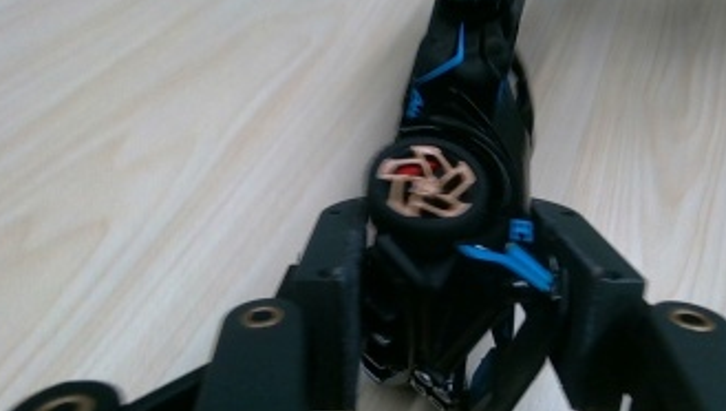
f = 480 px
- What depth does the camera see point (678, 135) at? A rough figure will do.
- 0.19 m from the camera.
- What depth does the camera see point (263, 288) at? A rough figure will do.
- 0.14 m from the camera.
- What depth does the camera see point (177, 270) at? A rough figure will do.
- 0.15 m from the camera.
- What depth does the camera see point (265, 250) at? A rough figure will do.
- 0.15 m from the camera.
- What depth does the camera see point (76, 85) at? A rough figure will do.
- 0.20 m from the camera.
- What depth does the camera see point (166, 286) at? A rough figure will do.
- 0.14 m from the camera.
